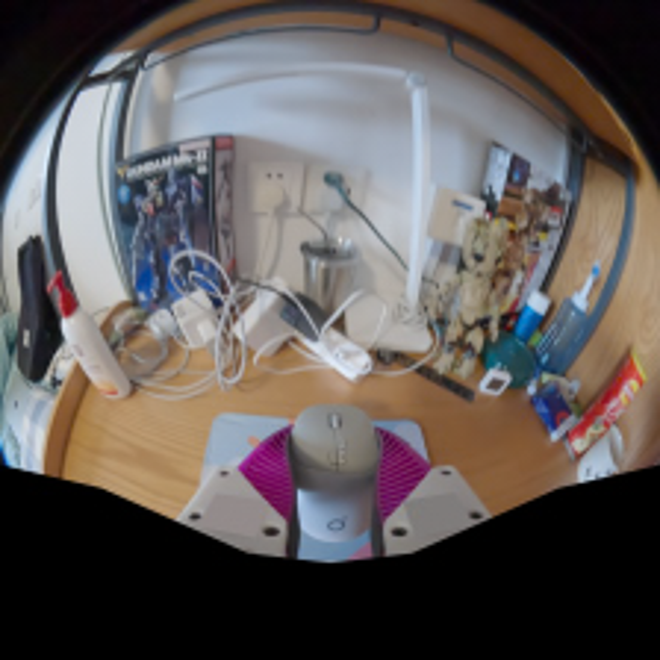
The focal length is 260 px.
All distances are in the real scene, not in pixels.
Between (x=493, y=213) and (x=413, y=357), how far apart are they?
254mm

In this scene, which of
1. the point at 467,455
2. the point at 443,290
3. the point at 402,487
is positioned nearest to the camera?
the point at 402,487

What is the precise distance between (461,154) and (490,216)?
0.11m

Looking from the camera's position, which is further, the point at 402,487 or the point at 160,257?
the point at 160,257

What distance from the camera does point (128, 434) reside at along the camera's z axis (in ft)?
0.72

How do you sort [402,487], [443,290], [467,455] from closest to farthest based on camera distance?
[402,487], [467,455], [443,290]

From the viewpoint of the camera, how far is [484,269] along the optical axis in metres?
0.30

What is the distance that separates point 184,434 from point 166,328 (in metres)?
0.19

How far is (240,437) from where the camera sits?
0.25 meters

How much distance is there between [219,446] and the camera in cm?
24.0

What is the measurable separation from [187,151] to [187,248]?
0.464 feet

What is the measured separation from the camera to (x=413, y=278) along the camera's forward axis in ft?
1.19

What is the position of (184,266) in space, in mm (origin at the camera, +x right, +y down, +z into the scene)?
(-216, -92, 329)

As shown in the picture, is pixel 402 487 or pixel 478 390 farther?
pixel 478 390

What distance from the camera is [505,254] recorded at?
1.085 ft

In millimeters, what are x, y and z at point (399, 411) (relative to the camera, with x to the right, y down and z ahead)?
(85, 101, 301)

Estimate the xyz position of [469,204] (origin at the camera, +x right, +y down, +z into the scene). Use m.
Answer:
(0.200, -0.178, 0.298)

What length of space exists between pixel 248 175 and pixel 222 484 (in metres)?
0.37

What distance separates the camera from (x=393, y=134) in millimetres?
281

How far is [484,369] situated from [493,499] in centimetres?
21.7

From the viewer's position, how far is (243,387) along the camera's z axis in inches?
12.03

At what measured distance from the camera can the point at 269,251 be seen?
40.0 cm

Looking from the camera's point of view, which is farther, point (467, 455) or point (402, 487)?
point (467, 455)
